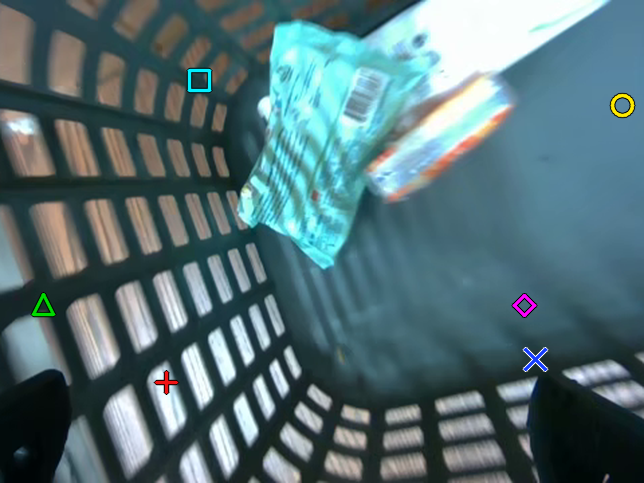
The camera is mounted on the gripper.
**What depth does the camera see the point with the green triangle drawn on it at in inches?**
5.1 inches.

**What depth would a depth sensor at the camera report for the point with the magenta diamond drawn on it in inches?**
10.5 inches.

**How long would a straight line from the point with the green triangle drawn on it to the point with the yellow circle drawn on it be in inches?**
11.5 inches.

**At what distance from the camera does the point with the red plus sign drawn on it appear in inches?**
6.6 inches.

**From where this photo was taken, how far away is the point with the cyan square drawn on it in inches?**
9.2 inches.

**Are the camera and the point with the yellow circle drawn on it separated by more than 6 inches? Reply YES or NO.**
YES.

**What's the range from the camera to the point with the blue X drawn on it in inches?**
10.5 inches.

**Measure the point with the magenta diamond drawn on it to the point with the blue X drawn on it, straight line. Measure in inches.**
1.3 inches.

